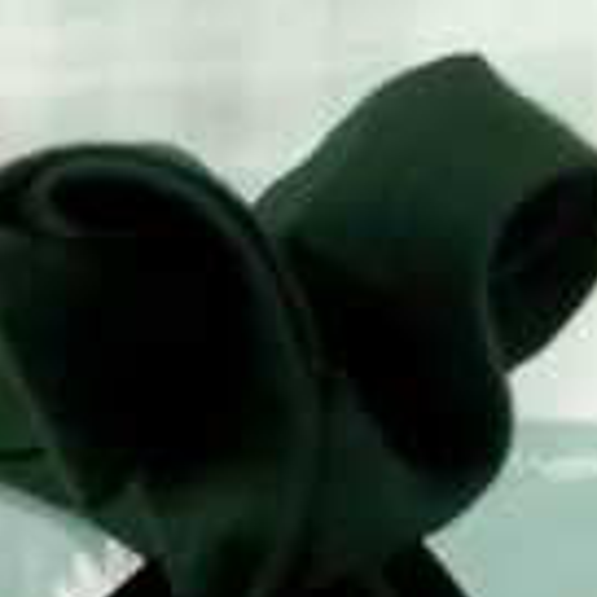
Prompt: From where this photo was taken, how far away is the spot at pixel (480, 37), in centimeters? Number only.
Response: 45

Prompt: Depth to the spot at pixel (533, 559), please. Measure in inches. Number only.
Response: 17

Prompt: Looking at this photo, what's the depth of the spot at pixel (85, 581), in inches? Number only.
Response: 19

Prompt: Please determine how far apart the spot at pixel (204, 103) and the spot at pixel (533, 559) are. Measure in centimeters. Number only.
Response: 26

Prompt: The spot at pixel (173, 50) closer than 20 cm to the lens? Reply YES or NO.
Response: NO

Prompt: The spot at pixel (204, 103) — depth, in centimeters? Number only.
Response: 50

